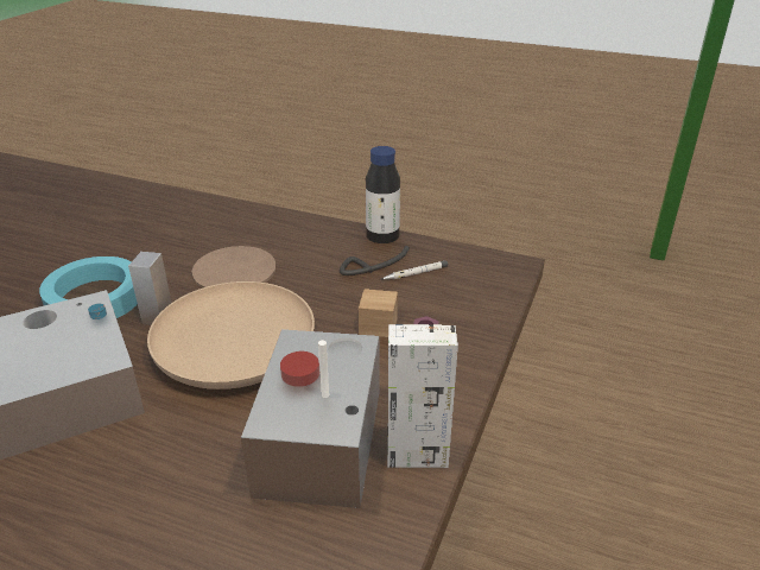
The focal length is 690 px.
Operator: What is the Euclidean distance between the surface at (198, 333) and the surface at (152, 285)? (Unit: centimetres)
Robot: 6.8 cm
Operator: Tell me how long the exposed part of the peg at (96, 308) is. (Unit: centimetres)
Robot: 0.8 cm
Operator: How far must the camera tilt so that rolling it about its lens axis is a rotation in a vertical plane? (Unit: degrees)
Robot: 34 deg
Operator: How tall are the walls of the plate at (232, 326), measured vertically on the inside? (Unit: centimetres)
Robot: 2.0 cm
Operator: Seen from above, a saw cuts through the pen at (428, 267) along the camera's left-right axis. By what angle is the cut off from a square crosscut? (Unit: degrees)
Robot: 67 deg
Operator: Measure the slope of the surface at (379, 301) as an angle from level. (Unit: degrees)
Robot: 0 deg
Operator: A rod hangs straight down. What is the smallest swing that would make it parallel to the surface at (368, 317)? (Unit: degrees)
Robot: 0 deg
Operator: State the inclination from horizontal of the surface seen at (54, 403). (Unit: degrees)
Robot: 90 deg
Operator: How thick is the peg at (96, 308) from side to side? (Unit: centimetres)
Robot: 1.6 cm
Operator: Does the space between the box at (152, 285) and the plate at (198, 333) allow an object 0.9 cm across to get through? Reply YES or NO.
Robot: NO
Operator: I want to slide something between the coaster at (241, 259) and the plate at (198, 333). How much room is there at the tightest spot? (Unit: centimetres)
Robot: 1.7 cm
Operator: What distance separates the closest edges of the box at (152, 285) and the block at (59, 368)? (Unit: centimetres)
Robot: 2.6 cm
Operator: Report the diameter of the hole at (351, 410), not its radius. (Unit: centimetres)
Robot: 1.1 cm
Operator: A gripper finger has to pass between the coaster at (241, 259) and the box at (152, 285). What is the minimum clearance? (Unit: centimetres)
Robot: 5.0 cm
